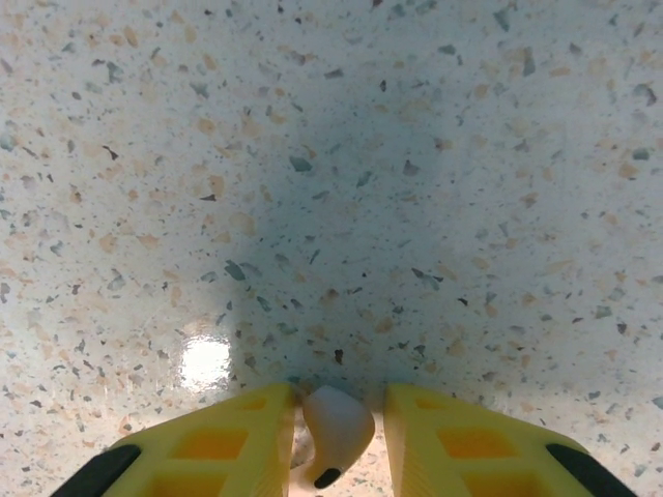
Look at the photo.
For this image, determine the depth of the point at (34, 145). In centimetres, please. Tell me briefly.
Looking through the camera, the point at (34, 145) is about 8.2 cm away.
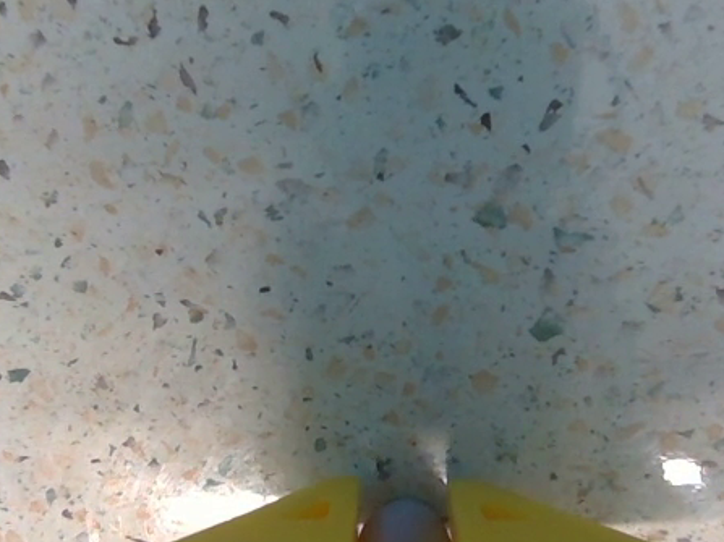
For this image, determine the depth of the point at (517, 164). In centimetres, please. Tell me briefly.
Looking through the camera, the point at (517, 164) is about 7.9 cm away.
